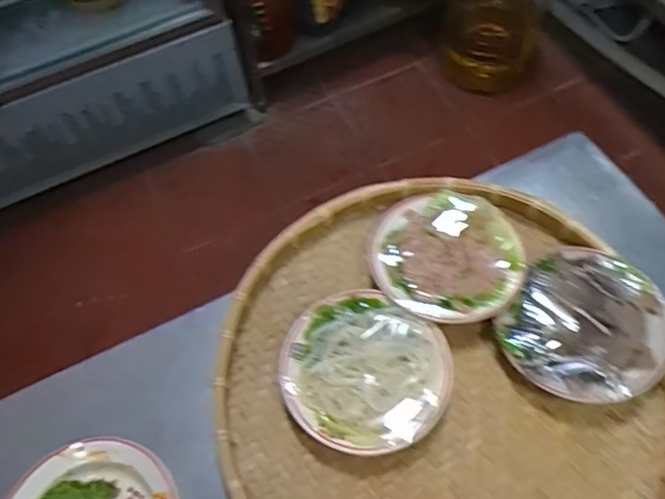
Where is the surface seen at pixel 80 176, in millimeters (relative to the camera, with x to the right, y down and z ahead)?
(-455, -133, 1053)

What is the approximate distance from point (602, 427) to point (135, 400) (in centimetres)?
42.9

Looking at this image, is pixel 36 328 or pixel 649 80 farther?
pixel 649 80

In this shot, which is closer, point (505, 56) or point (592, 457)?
point (592, 457)

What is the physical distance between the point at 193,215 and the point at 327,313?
0.792 meters

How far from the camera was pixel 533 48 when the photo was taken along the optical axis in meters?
1.438

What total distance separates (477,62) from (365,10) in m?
0.316

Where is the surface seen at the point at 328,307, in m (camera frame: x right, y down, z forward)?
(-0.004, 0.053, 0.538)

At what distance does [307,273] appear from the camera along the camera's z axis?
1.944 ft

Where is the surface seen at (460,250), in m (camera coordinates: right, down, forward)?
(0.128, 0.001, 0.576)

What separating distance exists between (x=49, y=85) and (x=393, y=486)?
2.303ft

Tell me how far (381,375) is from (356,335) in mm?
44

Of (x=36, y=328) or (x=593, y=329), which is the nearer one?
(x=593, y=329)

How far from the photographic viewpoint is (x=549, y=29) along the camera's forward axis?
4.686 feet

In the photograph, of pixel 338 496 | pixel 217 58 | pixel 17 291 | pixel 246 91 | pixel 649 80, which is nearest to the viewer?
pixel 338 496

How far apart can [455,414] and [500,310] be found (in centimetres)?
10.5

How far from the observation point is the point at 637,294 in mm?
526

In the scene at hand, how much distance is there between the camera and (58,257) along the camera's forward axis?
107.9 cm

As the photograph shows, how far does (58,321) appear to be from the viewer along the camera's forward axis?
110.8 cm

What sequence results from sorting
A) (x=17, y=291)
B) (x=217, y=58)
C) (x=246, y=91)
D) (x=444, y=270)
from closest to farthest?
(x=444, y=270) < (x=17, y=291) < (x=217, y=58) < (x=246, y=91)

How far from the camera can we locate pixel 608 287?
0.531m

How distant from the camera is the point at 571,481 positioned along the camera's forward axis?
49.1 centimetres

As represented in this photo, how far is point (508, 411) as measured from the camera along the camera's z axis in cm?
52.1
